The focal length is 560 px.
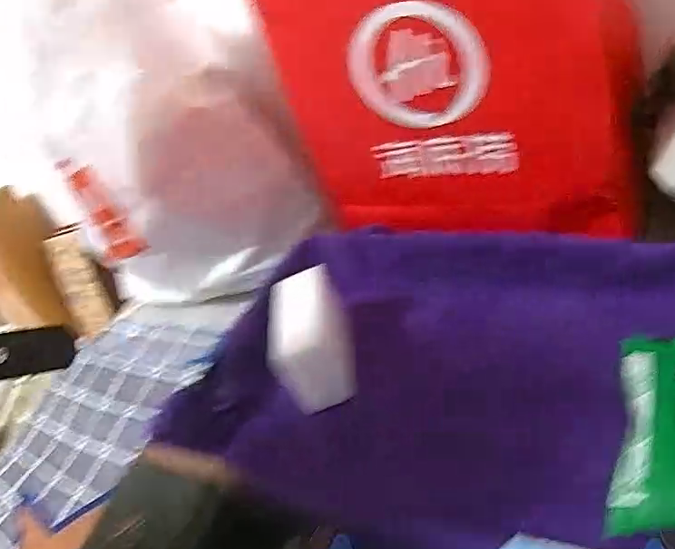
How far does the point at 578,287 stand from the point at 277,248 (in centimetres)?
24.0

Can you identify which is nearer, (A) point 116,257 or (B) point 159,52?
(B) point 159,52

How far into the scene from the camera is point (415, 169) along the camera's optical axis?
14.81 inches

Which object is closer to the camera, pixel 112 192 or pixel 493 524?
pixel 493 524

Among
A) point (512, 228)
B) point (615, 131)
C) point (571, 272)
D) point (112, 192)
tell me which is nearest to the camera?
point (615, 131)

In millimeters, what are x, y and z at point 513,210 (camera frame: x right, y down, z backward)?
(111, -44, -351)

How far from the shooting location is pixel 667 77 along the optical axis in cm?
31.2

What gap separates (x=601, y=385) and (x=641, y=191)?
0.149 meters

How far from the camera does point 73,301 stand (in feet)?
3.079

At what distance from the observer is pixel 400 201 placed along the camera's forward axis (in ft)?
1.315

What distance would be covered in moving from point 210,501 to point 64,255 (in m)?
0.782

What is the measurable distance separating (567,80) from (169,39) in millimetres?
279

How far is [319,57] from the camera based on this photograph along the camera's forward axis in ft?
1.176

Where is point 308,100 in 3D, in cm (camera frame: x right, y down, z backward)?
(-2.6, -12.4, -38.9)

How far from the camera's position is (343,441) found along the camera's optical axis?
310 mm

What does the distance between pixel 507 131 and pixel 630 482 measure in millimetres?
213

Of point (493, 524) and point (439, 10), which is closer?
point (493, 524)

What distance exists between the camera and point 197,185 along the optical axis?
418 mm

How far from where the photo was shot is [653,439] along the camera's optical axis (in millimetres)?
226

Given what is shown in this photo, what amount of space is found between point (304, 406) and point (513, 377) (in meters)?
0.131

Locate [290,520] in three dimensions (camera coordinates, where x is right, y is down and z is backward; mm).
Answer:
(-28, 120, -263)

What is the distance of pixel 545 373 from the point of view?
0.958 feet

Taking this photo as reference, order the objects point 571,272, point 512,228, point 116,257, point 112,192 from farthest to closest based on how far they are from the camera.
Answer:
point 116,257 > point 112,192 > point 512,228 > point 571,272
